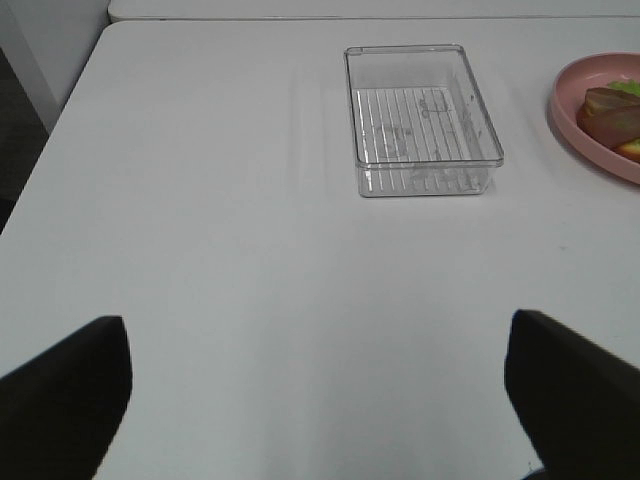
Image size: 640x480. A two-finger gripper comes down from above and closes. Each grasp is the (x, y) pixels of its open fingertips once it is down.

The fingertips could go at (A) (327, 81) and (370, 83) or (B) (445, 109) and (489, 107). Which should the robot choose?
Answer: B

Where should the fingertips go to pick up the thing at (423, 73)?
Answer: [[451, 125], [496, 124]]

